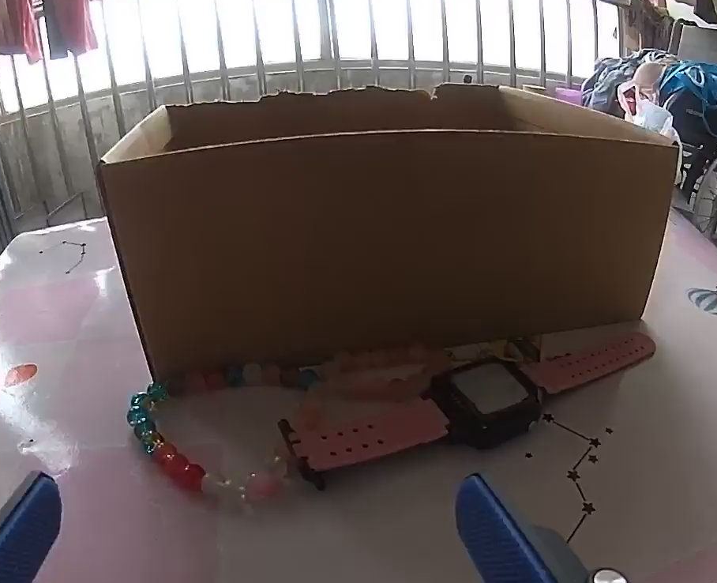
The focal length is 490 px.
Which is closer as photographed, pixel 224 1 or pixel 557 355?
pixel 557 355

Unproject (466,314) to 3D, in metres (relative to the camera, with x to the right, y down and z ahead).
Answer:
(0.069, 0.014, 0.306)

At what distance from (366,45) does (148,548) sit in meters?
2.04

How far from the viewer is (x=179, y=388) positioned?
0.28m

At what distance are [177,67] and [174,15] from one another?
9.33 inches

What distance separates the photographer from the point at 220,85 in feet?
6.17

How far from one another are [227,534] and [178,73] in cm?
204.3

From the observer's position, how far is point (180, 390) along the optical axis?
27.7cm

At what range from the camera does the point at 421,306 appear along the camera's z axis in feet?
0.96

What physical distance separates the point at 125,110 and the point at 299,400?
6.672 feet

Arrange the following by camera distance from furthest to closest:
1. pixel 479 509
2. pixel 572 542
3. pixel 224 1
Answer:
pixel 224 1 → pixel 572 542 → pixel 479 509

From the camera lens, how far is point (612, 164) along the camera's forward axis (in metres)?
0.27

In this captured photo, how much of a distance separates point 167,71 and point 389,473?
6.702 ft

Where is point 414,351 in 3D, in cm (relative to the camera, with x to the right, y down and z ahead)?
(3.6, 3.7, 30.6)

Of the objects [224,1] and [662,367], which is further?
[224,1]

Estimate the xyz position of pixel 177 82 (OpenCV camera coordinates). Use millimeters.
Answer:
(-721, -911, 1836)

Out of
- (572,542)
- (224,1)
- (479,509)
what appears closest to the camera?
(479,509)

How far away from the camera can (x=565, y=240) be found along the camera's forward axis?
0.962 ft

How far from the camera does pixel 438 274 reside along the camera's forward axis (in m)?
0.28

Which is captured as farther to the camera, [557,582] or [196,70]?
[196,70]

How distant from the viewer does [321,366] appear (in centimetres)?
29.6

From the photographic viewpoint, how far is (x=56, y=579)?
15.6 centimetres

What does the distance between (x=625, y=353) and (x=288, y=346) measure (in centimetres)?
23.9
